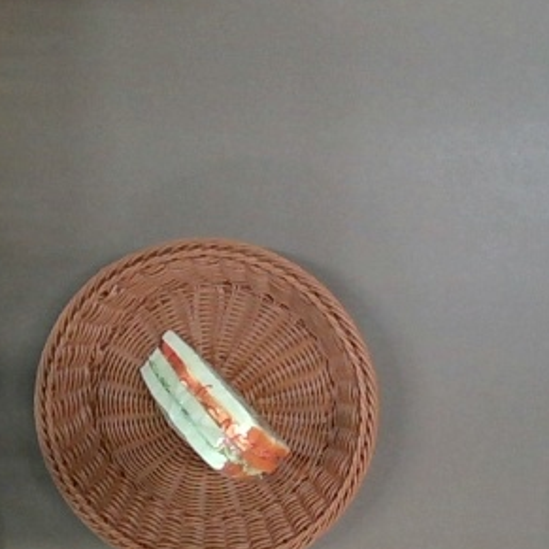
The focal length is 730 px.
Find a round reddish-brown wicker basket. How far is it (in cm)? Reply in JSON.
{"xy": [99, 451], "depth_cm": 66.4}
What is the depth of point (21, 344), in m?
0.67
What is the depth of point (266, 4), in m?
0.62
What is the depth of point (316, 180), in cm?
64.5
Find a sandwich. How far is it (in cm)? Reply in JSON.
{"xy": [216, 406], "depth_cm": 57.0}
